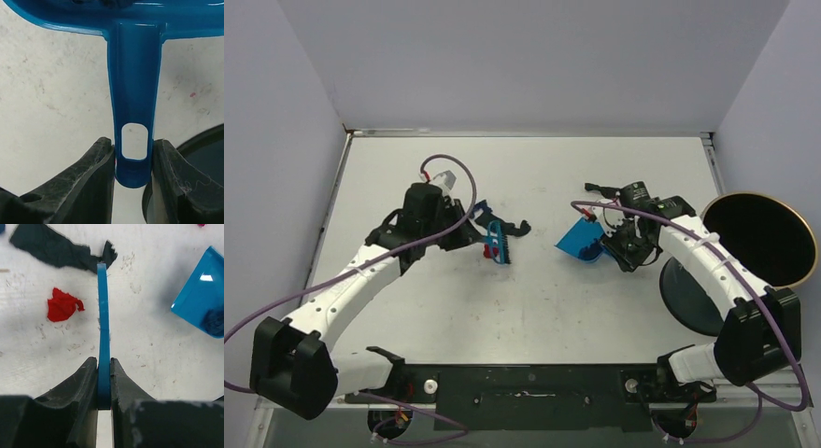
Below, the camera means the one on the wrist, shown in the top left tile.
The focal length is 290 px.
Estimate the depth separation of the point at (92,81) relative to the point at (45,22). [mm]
about 132 millimetres

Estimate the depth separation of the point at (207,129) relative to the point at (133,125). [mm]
about 134 millimetres

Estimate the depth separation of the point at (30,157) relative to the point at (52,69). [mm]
about 55 millimetres

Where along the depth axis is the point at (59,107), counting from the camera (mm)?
about 258 millimetres

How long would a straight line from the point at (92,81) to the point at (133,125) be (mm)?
about 113 millimetres

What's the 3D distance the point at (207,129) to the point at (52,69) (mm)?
about 153 millimetres

